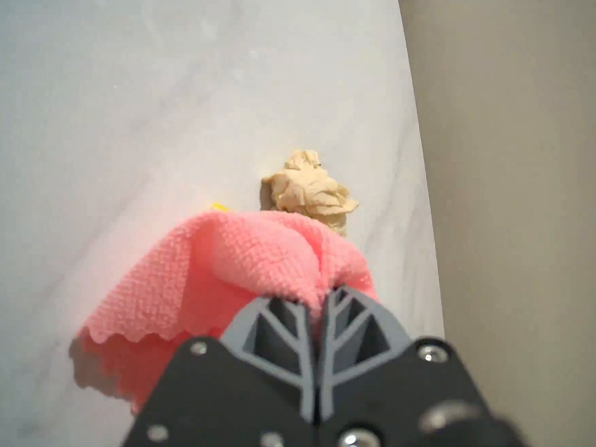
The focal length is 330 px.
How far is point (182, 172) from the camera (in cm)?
15.2
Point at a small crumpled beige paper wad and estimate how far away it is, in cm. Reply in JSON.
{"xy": [307, 193], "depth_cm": 19.2}
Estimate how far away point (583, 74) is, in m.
0.710
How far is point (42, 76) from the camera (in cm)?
9.9
